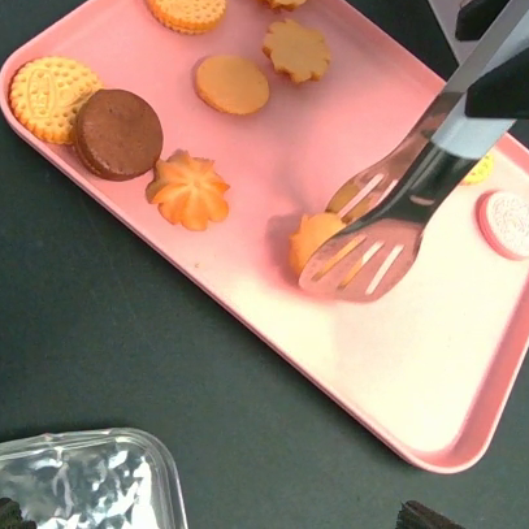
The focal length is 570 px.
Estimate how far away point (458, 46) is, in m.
0.397
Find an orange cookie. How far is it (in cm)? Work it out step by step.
Location: (230, 81)
Opposite edges: (195, 85), (268, 85)
Span in pixels = 268 - 195 = 73 px
True span ~ 4.3 cm
Depth = focal length * true span / span in pixels = 570 * 4.3 / 73 = 33.6 cm
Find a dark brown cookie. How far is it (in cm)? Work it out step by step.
Location: (118, 131)
Opposite edges: (118, 90), (118, 180)
Span in pixels = 180 - 90 = 90 px
True span ~ 4.4 cm
Depth = focal length * true span / span in pixels = 570 * 4.4 / 90 = 27.9 cm
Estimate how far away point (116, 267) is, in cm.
26.9
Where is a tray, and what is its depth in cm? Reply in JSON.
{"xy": [413, 356], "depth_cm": 29.3}
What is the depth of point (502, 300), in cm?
32.3
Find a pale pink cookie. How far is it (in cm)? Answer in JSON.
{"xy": [514, 226], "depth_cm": 34.1}
